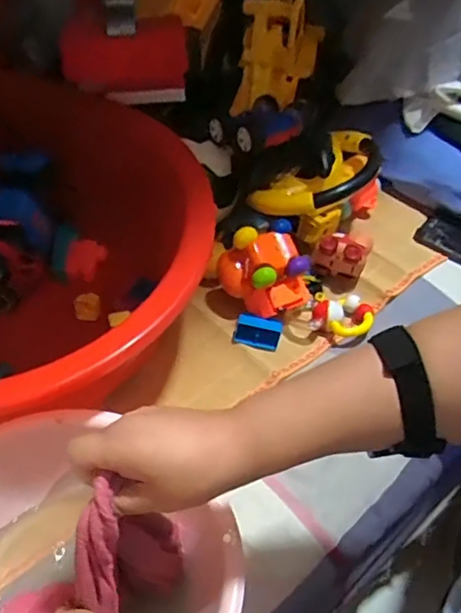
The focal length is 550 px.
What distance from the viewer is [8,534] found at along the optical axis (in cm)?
53.6

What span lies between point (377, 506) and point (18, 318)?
52.7cm

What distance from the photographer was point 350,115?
0.916 m

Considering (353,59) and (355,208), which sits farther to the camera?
(353,59)

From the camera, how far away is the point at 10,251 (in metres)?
0.750

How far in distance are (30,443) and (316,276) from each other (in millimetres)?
463

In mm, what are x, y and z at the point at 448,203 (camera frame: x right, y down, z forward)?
(312, -135, 864)

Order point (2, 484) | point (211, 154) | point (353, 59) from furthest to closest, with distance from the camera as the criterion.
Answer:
point (353, 59)
point (211, 154)
point (2, 484)

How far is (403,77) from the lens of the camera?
900mm

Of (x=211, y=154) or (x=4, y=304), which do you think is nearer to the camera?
(x=4, y=304)

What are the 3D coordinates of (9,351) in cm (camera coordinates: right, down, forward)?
(-30.1, 6.7, 73.8)

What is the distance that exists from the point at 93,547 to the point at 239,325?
1.310ft

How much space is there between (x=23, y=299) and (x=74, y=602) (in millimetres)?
409

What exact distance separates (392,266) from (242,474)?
20.84 inches

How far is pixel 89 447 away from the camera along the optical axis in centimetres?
37.4

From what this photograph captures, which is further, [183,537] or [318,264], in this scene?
[318,264]

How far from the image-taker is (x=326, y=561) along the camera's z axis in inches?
23.92

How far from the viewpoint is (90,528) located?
37.4 cm

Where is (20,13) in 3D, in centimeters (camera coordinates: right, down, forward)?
(-34.2, -45.5, 98.7)

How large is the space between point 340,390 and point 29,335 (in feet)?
1.689

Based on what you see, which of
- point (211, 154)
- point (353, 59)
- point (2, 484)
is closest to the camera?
point (2, 484)

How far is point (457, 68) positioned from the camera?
88.9cm

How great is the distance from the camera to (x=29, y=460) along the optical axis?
1.745 ft
